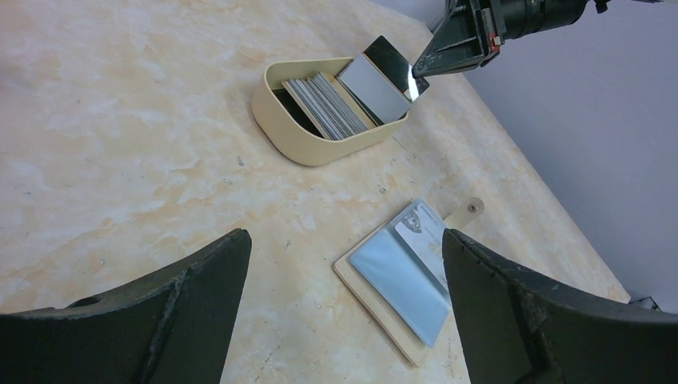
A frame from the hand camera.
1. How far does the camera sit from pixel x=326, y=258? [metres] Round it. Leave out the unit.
0.29
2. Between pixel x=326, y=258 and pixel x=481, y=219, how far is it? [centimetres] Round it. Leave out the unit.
26
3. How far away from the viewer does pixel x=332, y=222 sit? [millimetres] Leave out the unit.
312
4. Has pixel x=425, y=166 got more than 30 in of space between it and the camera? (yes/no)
no
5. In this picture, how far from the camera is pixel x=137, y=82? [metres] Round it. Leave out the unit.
0.28
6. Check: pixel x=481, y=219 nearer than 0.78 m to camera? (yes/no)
yes
